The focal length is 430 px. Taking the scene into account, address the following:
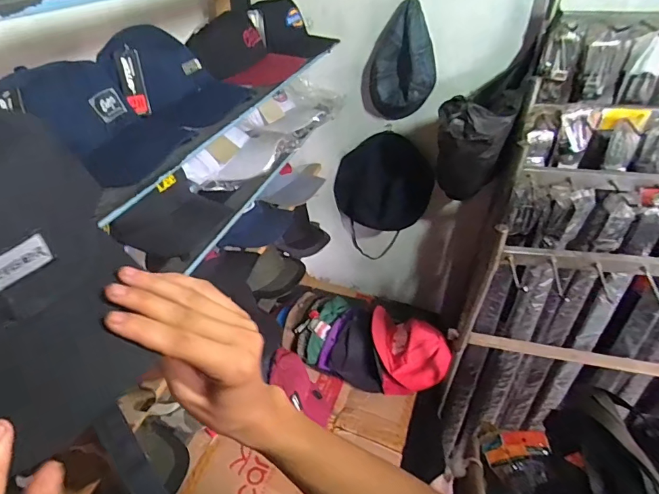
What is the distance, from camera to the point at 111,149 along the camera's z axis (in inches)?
18.10

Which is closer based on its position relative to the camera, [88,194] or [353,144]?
[88,194]

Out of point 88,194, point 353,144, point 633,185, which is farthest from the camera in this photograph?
point 353,144

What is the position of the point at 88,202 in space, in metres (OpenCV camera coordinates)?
(-0.189, -0.035, 0.326)

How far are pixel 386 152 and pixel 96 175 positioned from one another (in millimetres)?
827

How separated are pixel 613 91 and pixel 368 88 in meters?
0.506

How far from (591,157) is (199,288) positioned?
0.875 m

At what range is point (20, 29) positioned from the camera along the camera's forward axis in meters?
0.622

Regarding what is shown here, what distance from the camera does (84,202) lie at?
317 millimetres

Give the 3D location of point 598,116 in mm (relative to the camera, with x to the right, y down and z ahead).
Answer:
(509, -248, 882)

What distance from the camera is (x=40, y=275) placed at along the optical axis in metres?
0.245

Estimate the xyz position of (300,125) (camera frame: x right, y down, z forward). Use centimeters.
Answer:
(-6.5, -26.7, 95.1)

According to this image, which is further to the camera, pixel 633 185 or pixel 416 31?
pixel 416 31

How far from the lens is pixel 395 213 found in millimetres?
1251

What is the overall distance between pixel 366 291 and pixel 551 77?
80.8 centimetres

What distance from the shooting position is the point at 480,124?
0.838 metres

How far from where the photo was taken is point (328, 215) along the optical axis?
4.466 ft

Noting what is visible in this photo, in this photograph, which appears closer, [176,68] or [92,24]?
[176,68]

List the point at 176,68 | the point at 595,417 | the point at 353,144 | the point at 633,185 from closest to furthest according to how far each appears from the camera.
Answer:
the point at 176,68
the point at 633,185
the point at 595,417
the point at 353,144

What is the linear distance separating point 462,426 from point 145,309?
1295 millimetres

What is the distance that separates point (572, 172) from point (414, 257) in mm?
570

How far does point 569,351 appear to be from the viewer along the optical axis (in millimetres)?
981

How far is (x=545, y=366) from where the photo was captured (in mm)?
1062
